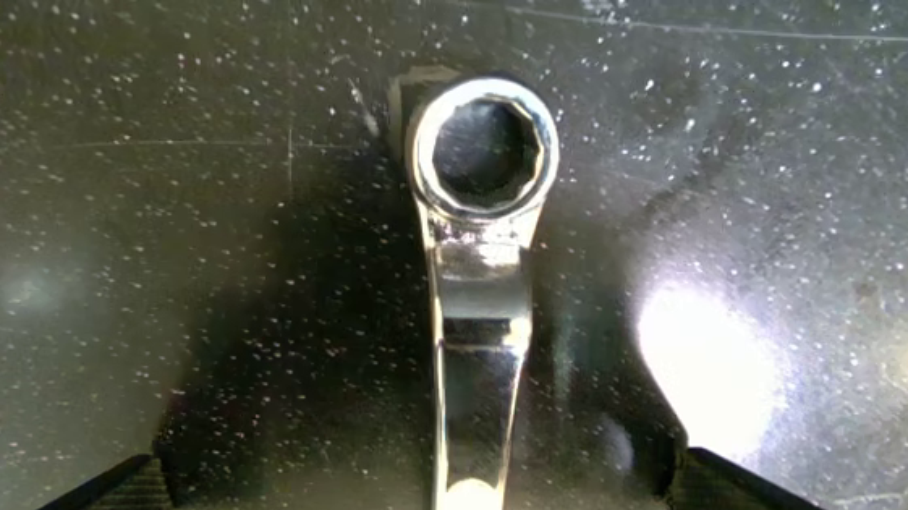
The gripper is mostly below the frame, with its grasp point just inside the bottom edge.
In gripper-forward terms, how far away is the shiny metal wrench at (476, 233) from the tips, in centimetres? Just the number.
1.0
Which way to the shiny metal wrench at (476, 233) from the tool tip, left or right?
right
